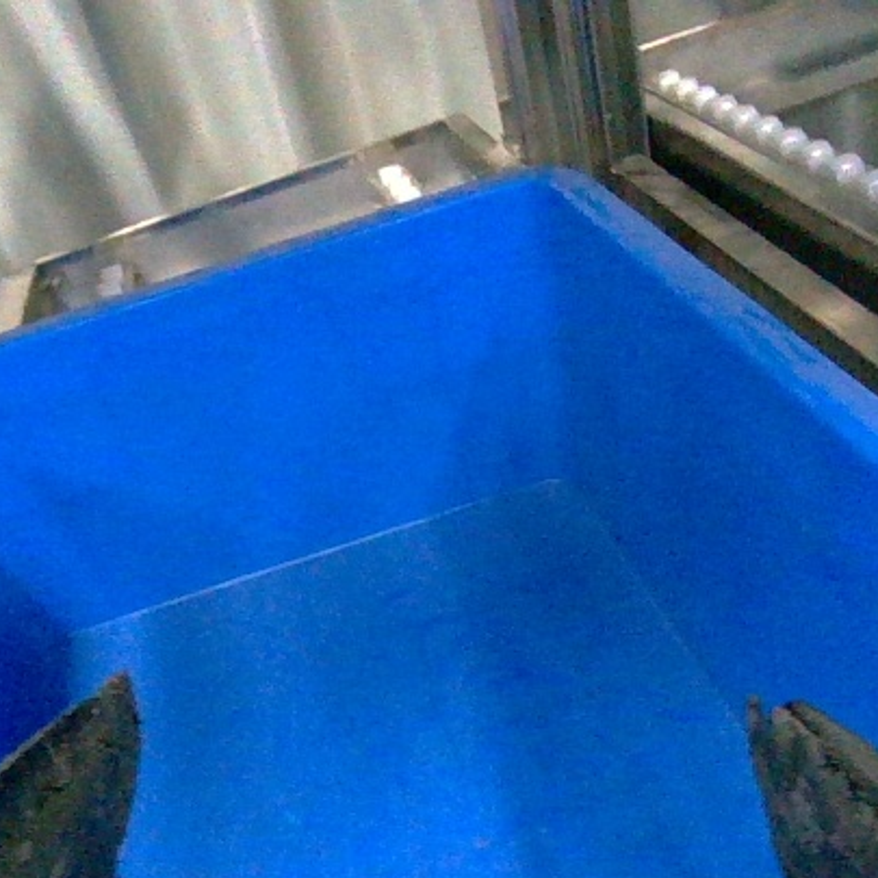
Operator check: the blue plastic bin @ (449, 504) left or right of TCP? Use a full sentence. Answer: Relative to the gripper, the blue plastic bin is on the right.
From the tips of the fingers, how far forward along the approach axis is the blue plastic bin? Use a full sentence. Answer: Moving straight along its axis, the tool tip reaches the level of the blue plastic bin after 33 centimeters.
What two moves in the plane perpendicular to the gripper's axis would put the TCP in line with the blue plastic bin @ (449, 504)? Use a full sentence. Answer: Aligning the claw with the blue plastic bin @ (449, 504) in the gripper frame takes 3 centimeters right and 15 centimeters down.
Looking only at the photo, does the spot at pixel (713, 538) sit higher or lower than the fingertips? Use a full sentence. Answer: The spot at pixel (713, 538) is higher in the photo.
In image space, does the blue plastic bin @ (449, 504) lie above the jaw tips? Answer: Yes.
